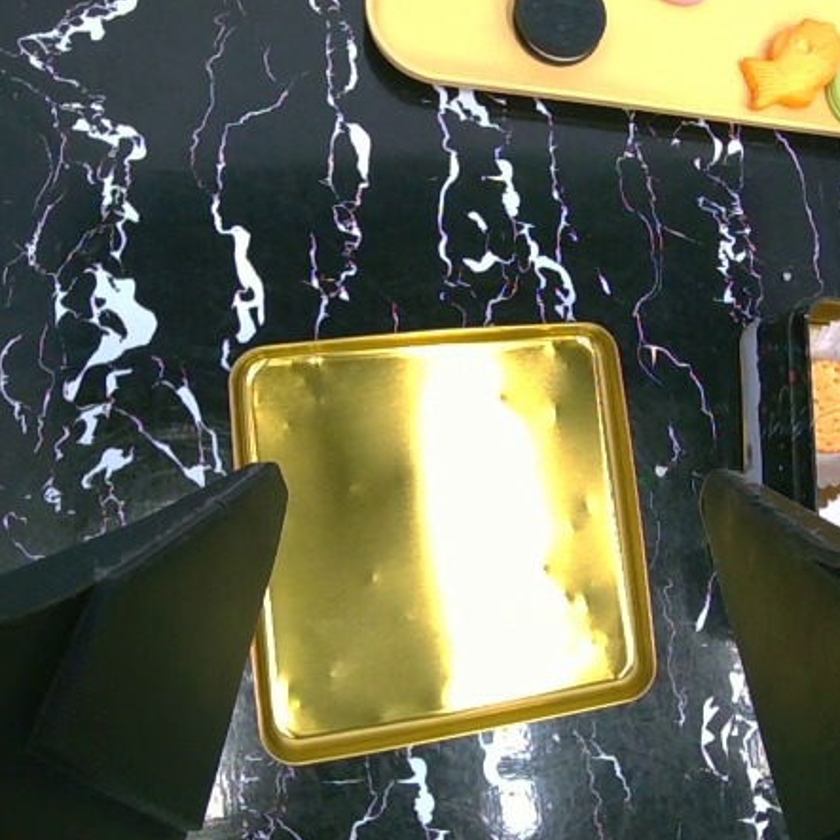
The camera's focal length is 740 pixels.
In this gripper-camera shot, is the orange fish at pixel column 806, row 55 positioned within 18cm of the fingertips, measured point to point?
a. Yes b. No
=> b
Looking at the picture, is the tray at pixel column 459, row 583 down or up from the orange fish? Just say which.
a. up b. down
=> b
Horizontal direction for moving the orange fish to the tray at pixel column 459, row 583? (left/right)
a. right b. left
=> b
